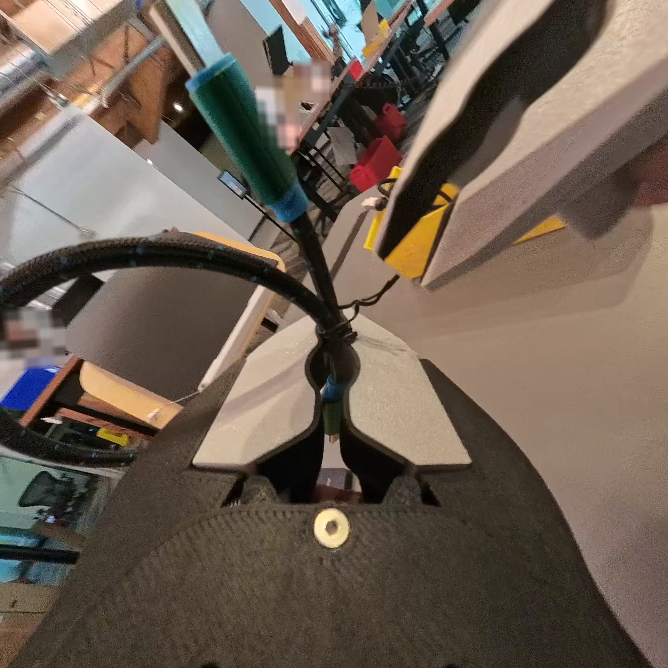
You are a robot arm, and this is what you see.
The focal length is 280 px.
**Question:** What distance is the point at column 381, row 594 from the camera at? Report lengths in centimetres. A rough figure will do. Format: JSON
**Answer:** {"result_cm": 4}

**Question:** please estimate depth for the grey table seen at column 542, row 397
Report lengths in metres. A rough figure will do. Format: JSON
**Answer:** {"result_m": 0.25}

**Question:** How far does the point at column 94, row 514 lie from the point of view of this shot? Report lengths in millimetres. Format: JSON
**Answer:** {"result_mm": 4135}

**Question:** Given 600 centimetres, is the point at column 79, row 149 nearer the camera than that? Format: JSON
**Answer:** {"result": true}

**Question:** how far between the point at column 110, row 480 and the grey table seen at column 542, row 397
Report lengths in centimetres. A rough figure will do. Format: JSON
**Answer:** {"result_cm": 626}

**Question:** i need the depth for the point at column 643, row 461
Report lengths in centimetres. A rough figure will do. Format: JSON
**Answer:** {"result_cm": 19}

